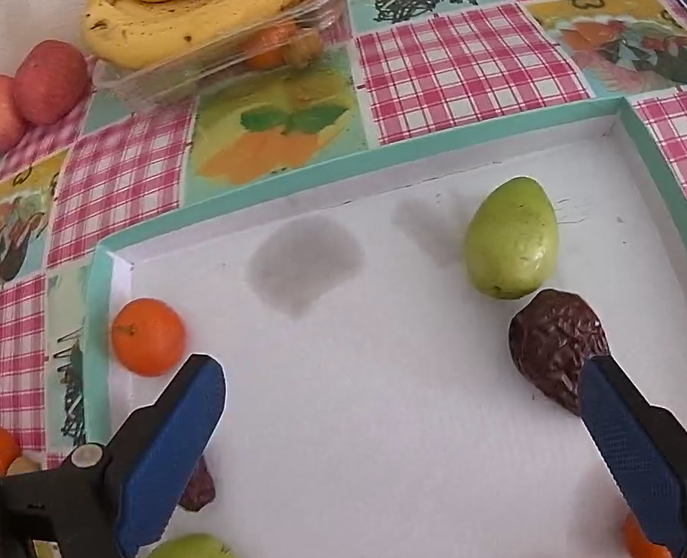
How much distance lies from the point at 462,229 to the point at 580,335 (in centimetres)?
7.9

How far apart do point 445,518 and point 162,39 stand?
0.298m

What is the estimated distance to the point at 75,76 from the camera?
33.5 cm

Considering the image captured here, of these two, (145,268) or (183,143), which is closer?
(145,268)

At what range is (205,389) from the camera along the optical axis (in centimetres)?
10.6

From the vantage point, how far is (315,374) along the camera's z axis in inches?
7.99

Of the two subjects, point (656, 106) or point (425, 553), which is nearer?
point (425, 553)

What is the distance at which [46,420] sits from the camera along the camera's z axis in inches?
9.47

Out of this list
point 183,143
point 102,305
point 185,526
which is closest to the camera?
point 185,526

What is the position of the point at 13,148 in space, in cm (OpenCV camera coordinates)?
(-34.5, -12.0, 36.8)

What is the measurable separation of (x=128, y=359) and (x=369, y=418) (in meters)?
0.116

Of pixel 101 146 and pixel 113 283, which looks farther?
pixel 101 146

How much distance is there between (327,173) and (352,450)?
0.414ft

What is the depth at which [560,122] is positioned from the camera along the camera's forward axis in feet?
0.633

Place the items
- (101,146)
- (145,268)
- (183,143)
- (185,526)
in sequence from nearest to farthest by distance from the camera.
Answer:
(185,526) < (145,268) < (183,143) < (101,146)

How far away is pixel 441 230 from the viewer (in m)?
0.211

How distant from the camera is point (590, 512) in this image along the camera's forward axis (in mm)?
152

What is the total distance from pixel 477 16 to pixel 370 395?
258 mm

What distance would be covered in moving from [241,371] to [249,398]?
0.54 inches

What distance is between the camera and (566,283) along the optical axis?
0.186 m

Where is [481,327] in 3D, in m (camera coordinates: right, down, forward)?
(0.059, 0.022, 0.191)

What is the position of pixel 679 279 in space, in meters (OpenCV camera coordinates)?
(0.153, 0.004, 0.169)

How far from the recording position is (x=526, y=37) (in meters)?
0.247
